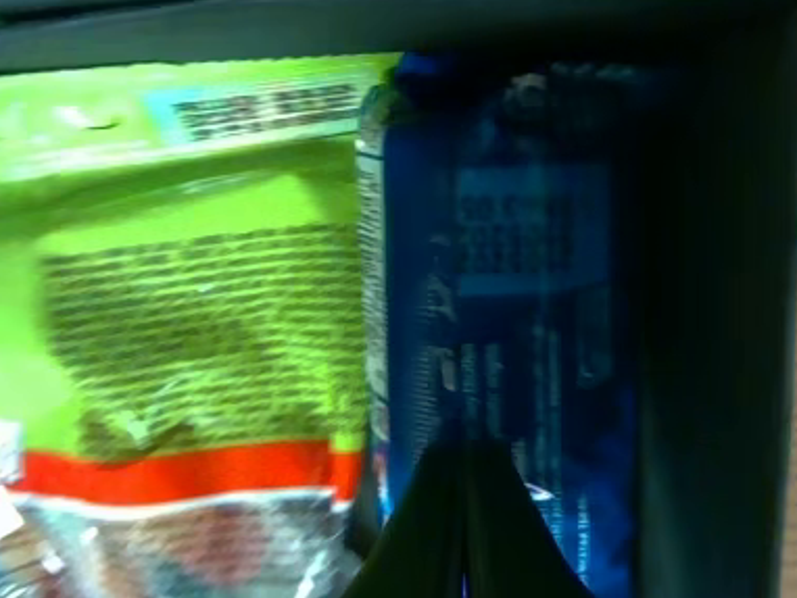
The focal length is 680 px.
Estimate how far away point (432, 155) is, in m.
0.092
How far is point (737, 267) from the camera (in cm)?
8.2
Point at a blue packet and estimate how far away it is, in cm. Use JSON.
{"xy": [499, 198], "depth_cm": 9.2}
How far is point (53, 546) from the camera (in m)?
0.128
